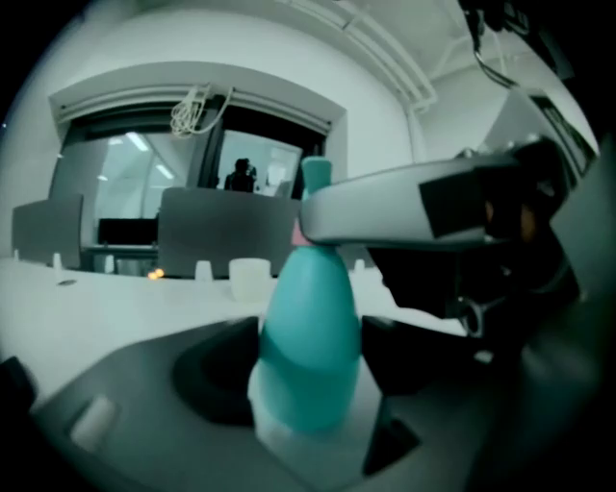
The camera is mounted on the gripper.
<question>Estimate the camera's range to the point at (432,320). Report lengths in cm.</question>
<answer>Approx. 21 centimeters.</answer>
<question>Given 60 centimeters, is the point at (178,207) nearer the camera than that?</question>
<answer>Yes.</answer>
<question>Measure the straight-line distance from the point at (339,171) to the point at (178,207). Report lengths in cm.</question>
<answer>Approx. 83 centimeters.</answer>
